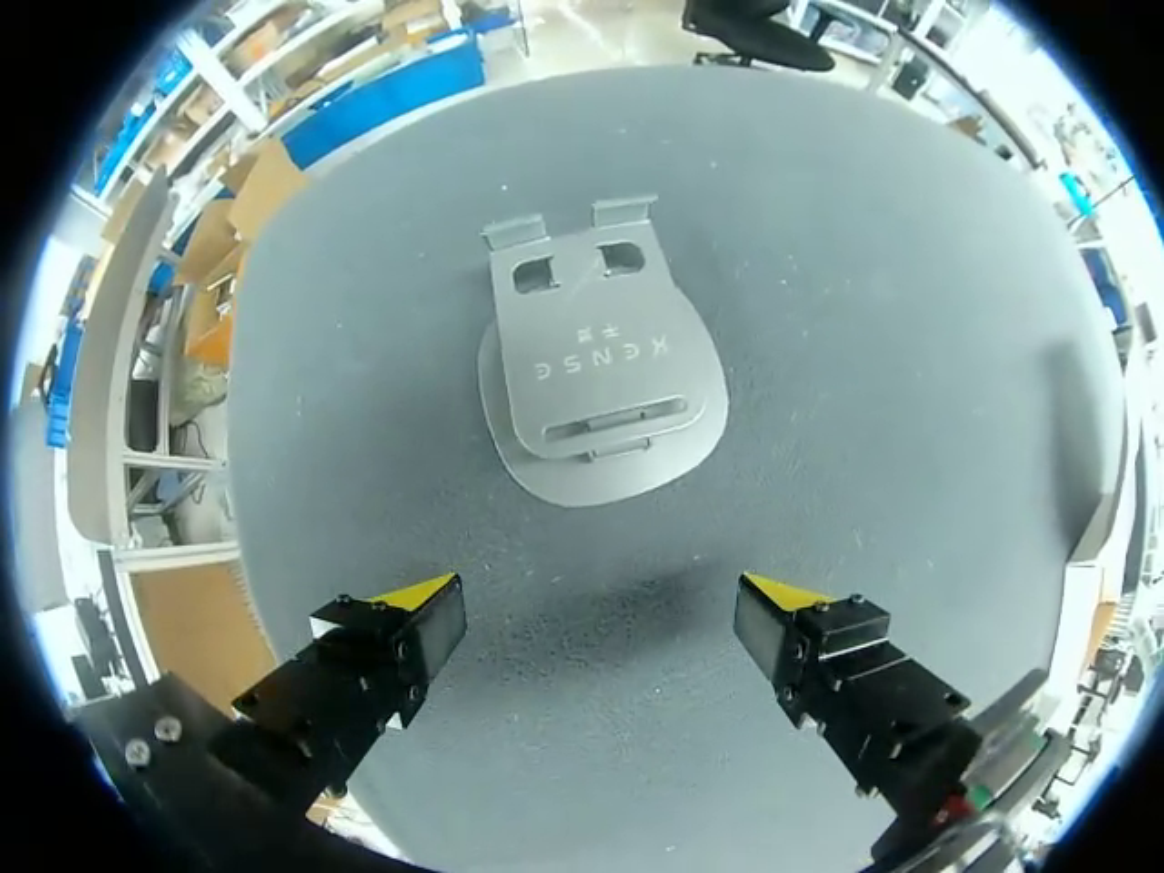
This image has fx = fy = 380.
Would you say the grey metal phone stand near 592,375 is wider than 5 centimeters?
yes
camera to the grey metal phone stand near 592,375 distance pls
0.113 meters
